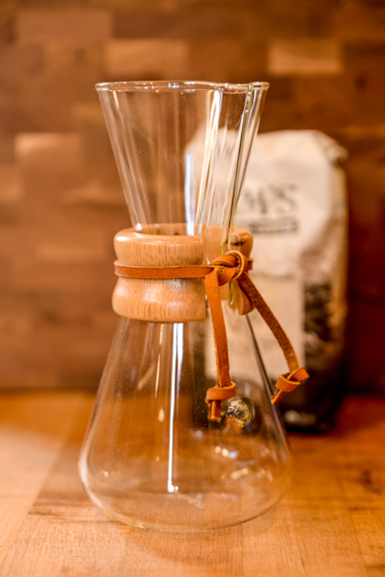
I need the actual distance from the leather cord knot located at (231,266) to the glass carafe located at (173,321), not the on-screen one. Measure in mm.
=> 36 mm
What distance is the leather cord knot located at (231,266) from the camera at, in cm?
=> 41.2 cm
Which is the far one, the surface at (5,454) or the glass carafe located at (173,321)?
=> The surface at (5,454)
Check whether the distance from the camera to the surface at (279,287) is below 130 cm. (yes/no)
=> Yes
